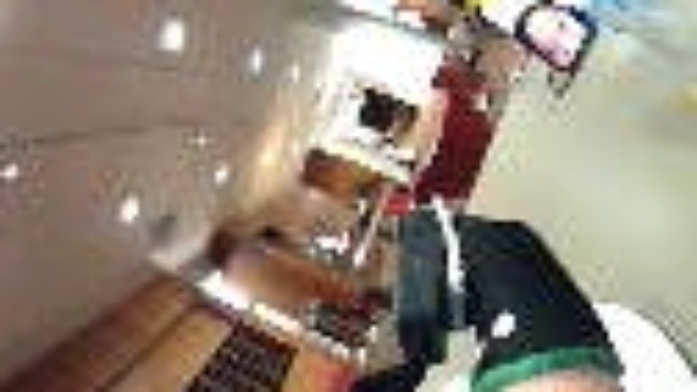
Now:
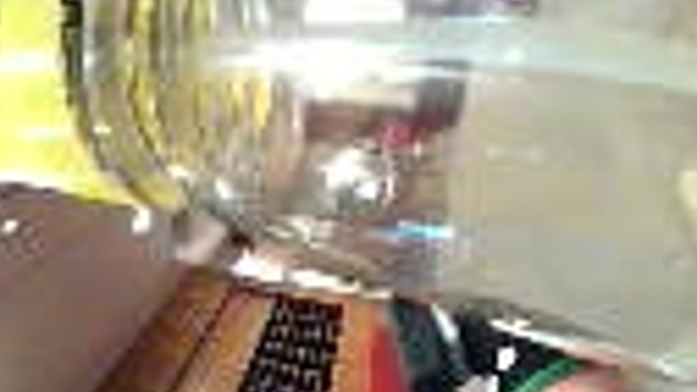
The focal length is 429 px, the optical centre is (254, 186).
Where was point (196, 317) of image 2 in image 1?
[153, 320]
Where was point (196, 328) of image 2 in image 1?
[150, 331]
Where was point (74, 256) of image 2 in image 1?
[59, 224]
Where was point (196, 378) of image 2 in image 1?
[136, 379]
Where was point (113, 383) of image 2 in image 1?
[55, 360]
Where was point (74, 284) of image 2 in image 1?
[50, 251]
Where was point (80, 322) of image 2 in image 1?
[43, 290]
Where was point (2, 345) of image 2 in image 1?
out of view
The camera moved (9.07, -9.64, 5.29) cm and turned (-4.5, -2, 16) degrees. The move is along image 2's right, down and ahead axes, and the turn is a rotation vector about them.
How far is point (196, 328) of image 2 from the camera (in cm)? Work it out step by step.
Match in image 1: (150, 331)
Lens distortion: too large to triangulate
Depth by eye ≈ 403.7 cm
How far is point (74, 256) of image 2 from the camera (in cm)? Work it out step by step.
Match in image 1: (59, 224)
Lens distortion: too large to triangulate
Depth by eye ≈ 282.8 cm
